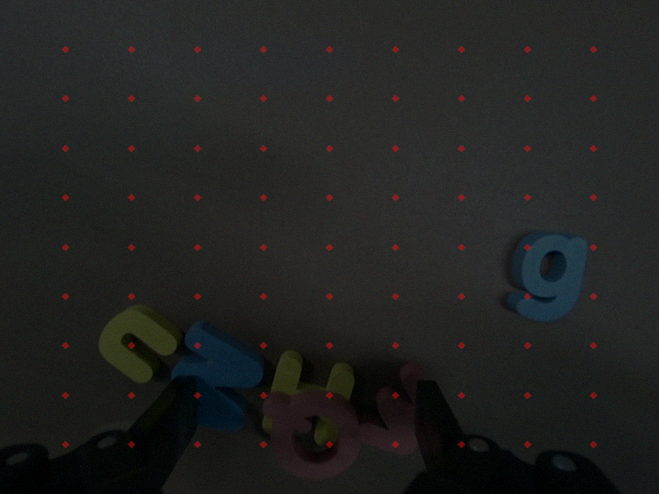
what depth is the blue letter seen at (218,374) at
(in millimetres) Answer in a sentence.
I'd say 145 mm.
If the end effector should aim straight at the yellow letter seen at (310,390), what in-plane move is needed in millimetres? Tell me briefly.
2 mm right and 13 mm up in the gripper's frame.
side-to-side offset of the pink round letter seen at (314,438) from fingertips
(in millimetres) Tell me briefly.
About 3 mm right.
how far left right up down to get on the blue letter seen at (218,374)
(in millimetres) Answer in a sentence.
The move is 31 mm left and 19 mm up.
